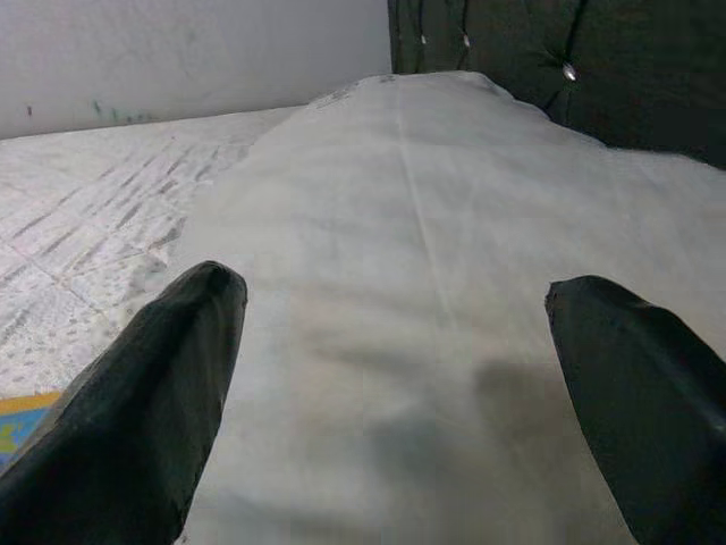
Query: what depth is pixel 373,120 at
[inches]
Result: 11.0 inches
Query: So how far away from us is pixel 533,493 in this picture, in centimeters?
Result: 11.0 centimeters
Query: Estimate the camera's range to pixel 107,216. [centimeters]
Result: 67.7 centimeters
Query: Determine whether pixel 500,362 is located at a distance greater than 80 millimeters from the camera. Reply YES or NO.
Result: YES
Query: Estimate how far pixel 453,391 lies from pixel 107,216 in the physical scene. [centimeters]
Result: 69.4 centimeters
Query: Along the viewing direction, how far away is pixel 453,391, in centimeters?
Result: 12.0 centimeters
